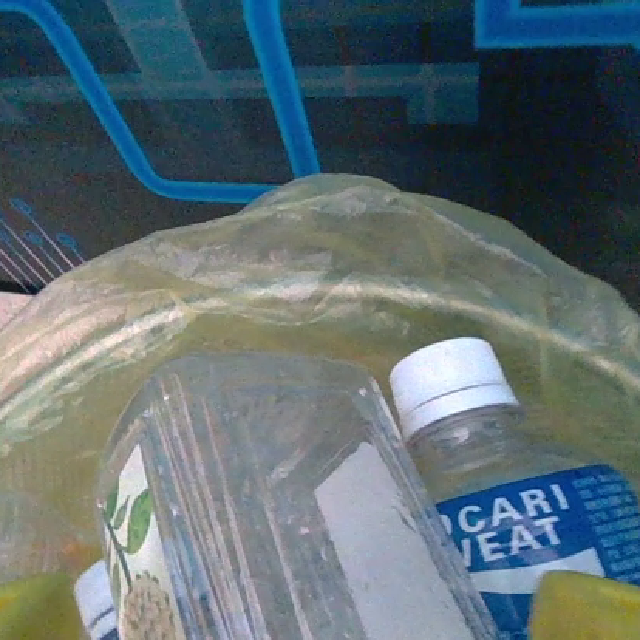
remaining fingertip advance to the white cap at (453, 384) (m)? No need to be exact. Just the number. 0.07
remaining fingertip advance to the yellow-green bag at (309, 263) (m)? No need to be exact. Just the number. 0.10
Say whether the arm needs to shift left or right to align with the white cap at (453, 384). right
